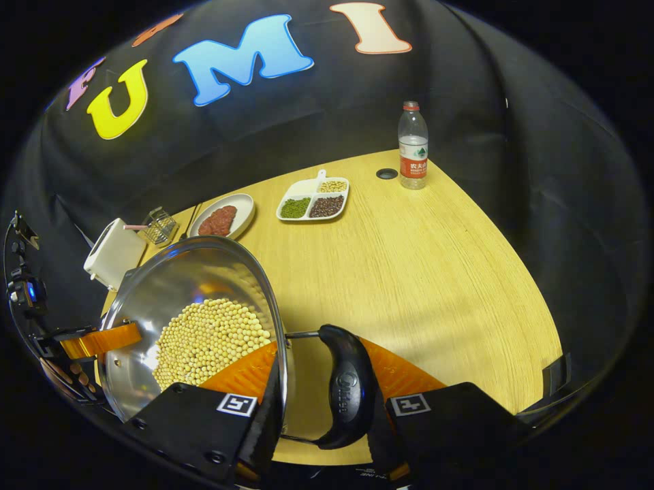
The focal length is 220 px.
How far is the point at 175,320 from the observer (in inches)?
7.96

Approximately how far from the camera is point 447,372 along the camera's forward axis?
0.640ft

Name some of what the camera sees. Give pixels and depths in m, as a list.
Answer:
- pot [191, 279]: 0.208 m

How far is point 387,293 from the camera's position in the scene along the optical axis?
0.30 meters

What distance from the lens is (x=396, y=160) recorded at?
0.56m

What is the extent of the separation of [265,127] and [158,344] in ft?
2.09

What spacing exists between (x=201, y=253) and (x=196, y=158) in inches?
22.70

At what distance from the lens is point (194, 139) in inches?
20.16

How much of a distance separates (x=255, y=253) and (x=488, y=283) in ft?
1.42

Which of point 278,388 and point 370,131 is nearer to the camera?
point 278,388

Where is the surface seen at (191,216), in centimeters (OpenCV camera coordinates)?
(-46.3, -11.6, 64.4)

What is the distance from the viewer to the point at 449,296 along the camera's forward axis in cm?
26.7

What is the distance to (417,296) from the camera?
11.15 inches

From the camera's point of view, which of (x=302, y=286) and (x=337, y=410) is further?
(x=302, y=286)

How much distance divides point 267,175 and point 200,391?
0.70 meters

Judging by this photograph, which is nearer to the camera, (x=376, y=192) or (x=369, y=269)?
(x=369, y=269)

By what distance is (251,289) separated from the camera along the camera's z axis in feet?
0.60

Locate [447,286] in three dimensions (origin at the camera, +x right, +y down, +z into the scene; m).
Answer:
(0.176, 0.068, 0.278)
